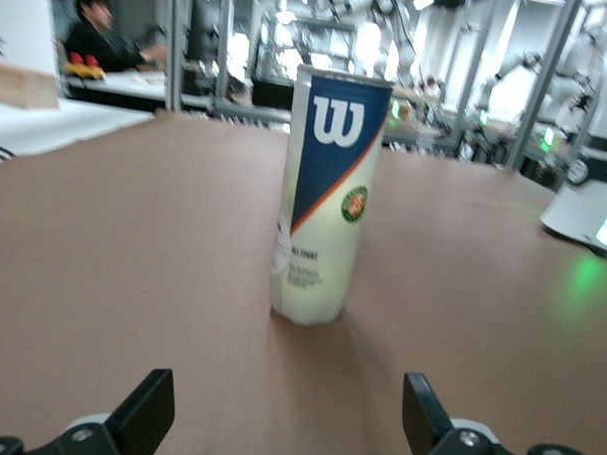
tool tip to the can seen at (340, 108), in tool frame Move 2.9 centimeters to the right, 14.8 centimeters up and 11.9 centimeters forward.
